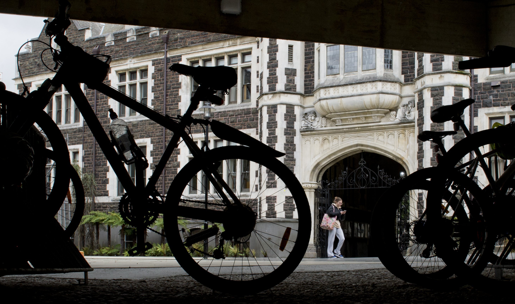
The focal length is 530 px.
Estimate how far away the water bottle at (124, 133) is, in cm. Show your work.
Endpoints: (108, 109), (135, 161)
True span ≈ 29.4 cm
Span in the image = √((135 - 108)² + (161 - 109)²) = 59 px
Distance from the camera = focal length · true span / span in the image = 530 · 29.4 / 59 = 264.1 cm
